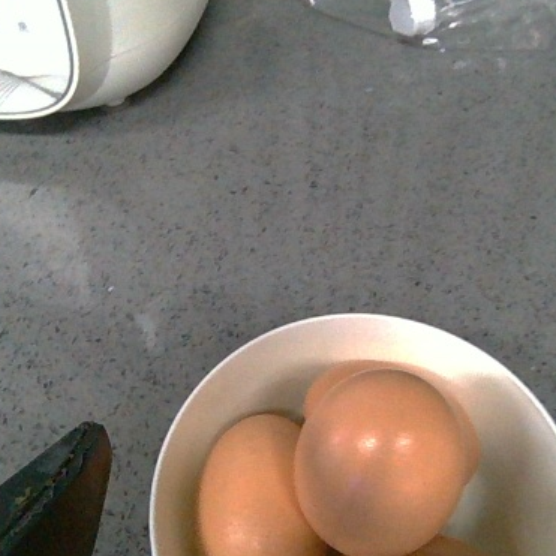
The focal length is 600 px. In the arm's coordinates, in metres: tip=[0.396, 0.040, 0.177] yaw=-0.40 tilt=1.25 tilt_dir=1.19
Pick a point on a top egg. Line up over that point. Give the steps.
Top egg: pixel (384, 463)
Going straight down, the gripper lands at: (334, 554)
Error right in the picture ≈ 0.011 m
Error up in the picture ≈ 0.011 m
Picture right, in the arm's axes = (cos(yaw), sin(yaw)) = (cos(-0.40), sin(-0.40)) = (0.921, -0.389)
Picture up, in the arm's axes = (-sin(yaw), cos(yaw)) = (0.389, 0.921)
Move = error right × picture right + error up × picture up = 0.011 × (0.921, -0.389) + 0.011 × (0.389, 0.921) = (0.014, 0.006) m
New position = tip + move = (0.396, 0.040) + (0.014, 0.006) = (0.410, 0.046) m
Distance to move = √(0.014² + 0.006²) = 0.015 m
Lined up before moving (within 0.02 m)? 0.015 < 0.02, so yes
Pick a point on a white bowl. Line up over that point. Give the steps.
White bowl: pixel (552, 499)
Going straight down, the gripper lands at: (334, 554)
Error right in the picture ≈ 0.061 m
Error up in the picture ≈ 0.019 m
Picture right, in the arm's axes = (cos(yaw), sin(yaw)) = (cos(-0.40), sin(-0.40)) = (0.921, -0.389)
Picture up, in the arm's axes = (-sin(yaw), cos(yaw)) = (0.389, 0.921)
Move = error right × picture right + error up × picture up = 0.061 × (0.921, -0.389) + 0.019 × (0.389, 0.921) = (0.064, -0.006) m
New position = tip + move = (0.396, 0.040) + (0.064, -0.006) = (0.460, 0.034) m
Distance to move = √(0.064² + (-0.006)²) = 0.064 m
Lined up before moving (within 0.02 m)? 0.064 ≥ 0.02, so no
